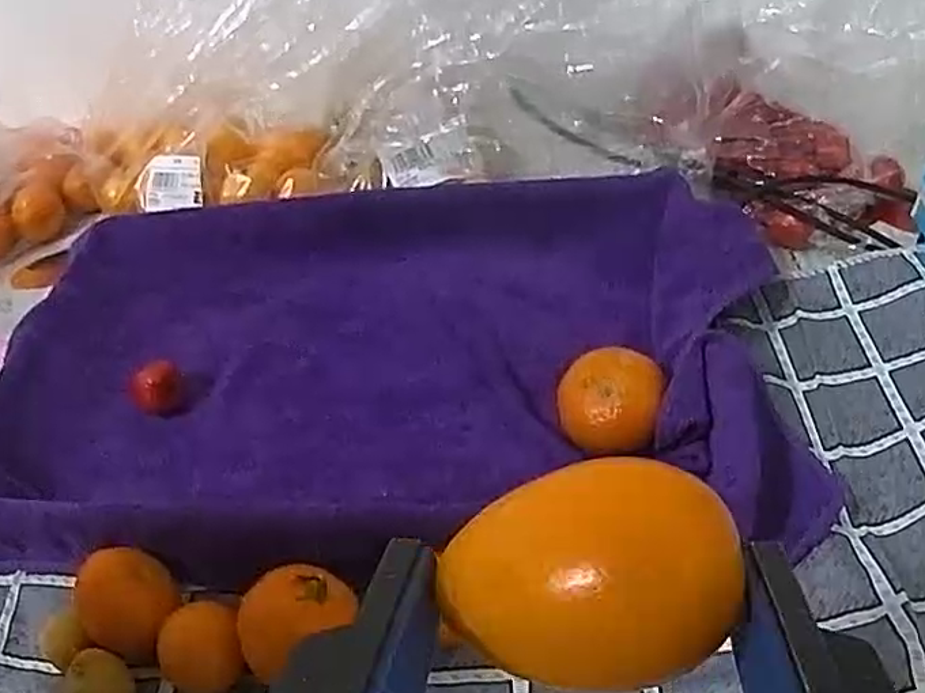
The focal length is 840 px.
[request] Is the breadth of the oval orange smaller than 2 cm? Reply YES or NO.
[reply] NO.
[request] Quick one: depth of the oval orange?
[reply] 9.7 cm.
